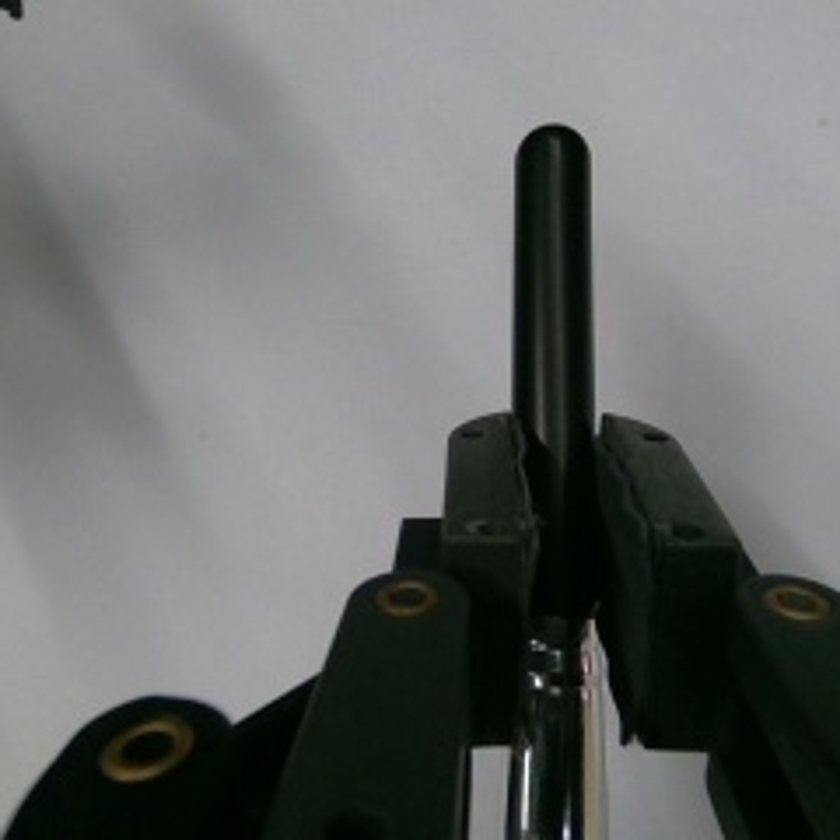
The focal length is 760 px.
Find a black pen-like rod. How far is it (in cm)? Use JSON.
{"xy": [547, 376], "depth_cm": 8.9}
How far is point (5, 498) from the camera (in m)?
0.187
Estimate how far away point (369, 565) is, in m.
0.168
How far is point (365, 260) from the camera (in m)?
0.199
